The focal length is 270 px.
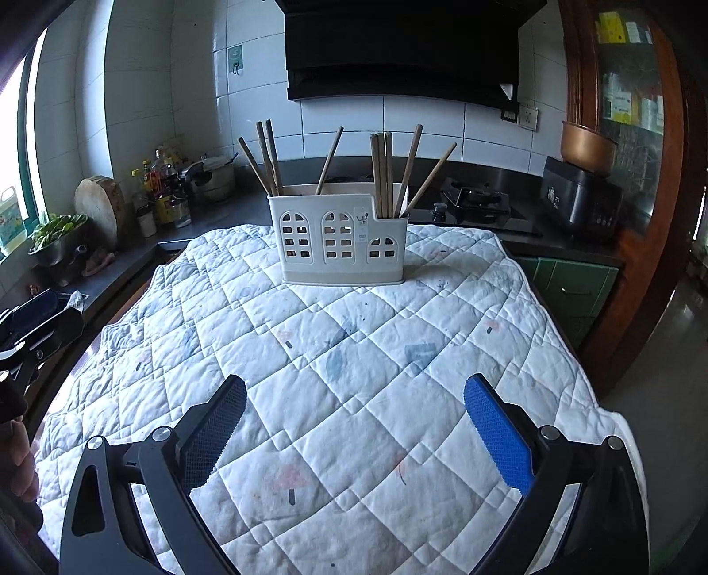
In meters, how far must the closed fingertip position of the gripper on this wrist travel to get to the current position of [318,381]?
0.162

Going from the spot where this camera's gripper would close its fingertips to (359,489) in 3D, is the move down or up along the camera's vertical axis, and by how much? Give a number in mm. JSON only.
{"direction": "down", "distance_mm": 119}

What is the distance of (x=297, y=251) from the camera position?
1.308 ft

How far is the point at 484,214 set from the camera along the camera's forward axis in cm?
76.6

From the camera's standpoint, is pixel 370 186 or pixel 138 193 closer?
pixel 370 186

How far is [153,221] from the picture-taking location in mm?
768

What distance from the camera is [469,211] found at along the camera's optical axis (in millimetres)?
787

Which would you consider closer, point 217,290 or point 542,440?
point 542,440

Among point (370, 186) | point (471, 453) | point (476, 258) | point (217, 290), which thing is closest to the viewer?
point (471, 453)

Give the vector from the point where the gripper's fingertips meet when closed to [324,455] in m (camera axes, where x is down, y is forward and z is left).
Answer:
(0.100, 0.083, 0.026)

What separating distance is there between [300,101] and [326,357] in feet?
3.510

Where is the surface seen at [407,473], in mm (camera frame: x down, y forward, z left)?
(147, 196, -47)

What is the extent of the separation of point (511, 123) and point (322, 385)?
1.233m

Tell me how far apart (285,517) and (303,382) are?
0.144 meters

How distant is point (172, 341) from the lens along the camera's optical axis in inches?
12.86

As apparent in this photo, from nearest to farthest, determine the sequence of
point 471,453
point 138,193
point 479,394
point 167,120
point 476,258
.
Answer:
point 479,394 < point 471,453 < point 476,258 < point 138,193 < point 167,120

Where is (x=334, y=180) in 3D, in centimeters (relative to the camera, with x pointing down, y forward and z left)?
(-43.1, 90.8, 6.6)

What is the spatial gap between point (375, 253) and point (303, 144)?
88.1 cm

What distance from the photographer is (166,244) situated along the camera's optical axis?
71.1 centimetres

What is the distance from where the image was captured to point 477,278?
430 millimetres

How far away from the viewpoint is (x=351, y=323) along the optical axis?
0.353 meters

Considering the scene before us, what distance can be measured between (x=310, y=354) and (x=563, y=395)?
0.310 m

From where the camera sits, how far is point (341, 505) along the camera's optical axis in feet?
0.574

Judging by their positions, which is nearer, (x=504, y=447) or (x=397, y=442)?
(x=504, y=447)

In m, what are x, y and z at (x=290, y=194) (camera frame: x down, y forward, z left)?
(-0.166, 0.396, 0.098)

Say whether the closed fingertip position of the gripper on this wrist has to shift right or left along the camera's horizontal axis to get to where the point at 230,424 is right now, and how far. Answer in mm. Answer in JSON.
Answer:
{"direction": "left", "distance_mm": 49}

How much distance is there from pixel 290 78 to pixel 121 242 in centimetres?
87.1
